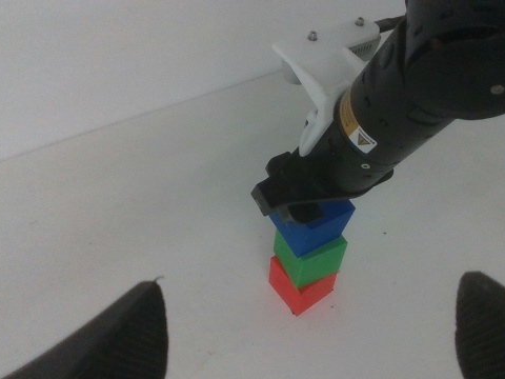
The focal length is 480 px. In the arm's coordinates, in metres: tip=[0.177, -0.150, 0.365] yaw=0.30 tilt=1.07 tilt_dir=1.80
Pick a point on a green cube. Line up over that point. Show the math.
Green cube: at (310, 267)
Spot straight below the gripper: below the image
Offset right in the image ≈ 0.042 m
Offset up in the image ≈ 0.176 m
Image right, in the arm's axes = (cos(yaw), sin(yaw)) = (cos(0.30), sin(0.30)) = (0.955, 0.296)
Image up, in the arm's axes = (-sin(yaw), cos(yaw)) = (-0.296, 0.955)
Move = offset right × image right + offset up × image up = 0.042 × (0.955, 0.296) + 0.176 × (-0.296, 0.955) = (-0.012, 0.181) m
New position = tip + move = (0.177, -0.150) + (-0.012, 0.181) = (0.165, 0.031) m
Distance to move = √((-0.012)² + 0.181²) = 0.181 m
Lined up to begin with (within 0.02 m)? 0.181 ≥ 0.02, so no
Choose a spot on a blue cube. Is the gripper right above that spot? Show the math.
Blue cube: at (306, 236)
Spot straight below the gripper: below the image
Offset right in the image ≈ 0.031 m
Offset up in the image ≈ 0.176 m
Image right, in the arm's axes = (cos(yaw), sin(yaw)) = (cos(0.30), sin(0.30)) = (0.955, 0.296)
Image up, in the arm's axes = (-sin(yaw), cos(yaw)) = (-0.296, 0.955)
Move = offset right × image right + offset up × image up = 0.031 × (0.955, 0.296) + 0.176 × (-0.296, 0.955) = (-0.022, 0.177) m
New position = tip + move = (0.177, -0.150) + (-0.022, 0.177) = (0.155, 0.027) m
Distance to move = √((-0.022)² + 0.177²) = 0.178 m
Lined up (within 0.02 m)? 0.178 ≥ 0.02, so no
